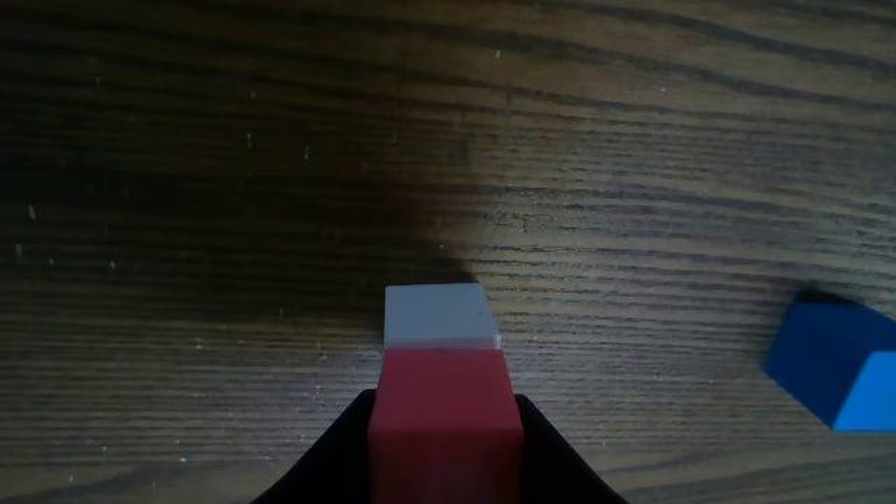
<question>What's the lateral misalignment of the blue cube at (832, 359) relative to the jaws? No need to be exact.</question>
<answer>Right by 0.11 metres.</answer>
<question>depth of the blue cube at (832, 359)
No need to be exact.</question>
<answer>Approximately 0.12 metres.</answer>
